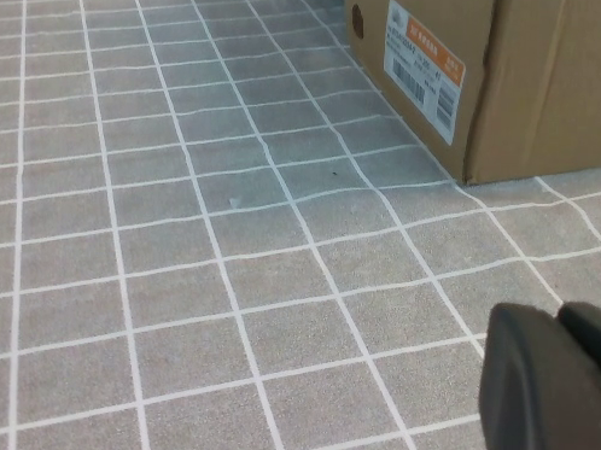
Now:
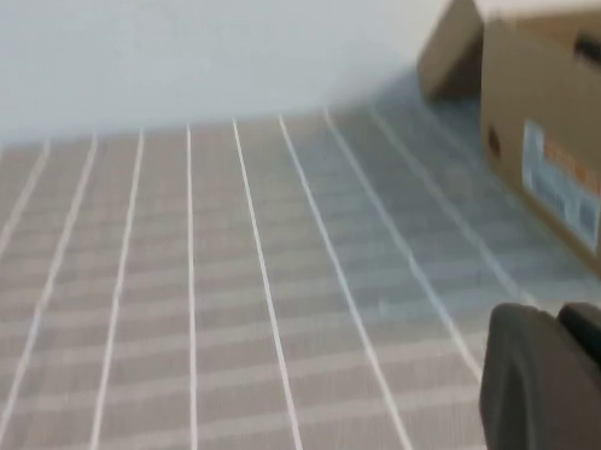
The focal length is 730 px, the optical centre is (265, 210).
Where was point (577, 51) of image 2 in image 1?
out of view
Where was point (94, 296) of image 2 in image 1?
out of view
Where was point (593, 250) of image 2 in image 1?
[449, 144]
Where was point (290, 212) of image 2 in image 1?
[137, 94]
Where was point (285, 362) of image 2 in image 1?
[123, 264]
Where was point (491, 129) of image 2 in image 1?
[356, 6]
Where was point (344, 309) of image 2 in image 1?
[192, 206]
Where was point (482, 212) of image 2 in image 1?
[341, 99]
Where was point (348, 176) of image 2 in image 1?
[204, 54]
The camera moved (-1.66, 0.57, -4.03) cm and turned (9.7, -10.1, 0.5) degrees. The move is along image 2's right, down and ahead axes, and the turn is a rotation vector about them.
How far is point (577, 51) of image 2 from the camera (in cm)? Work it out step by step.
Same point in image 1: out of view, so can't triangulate
Estimated depth ≈ 54.5 cm
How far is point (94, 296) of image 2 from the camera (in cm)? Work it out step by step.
Same point in image 1: out of view, so can't triangulate
Estimated depth ≈ 48.1 cm
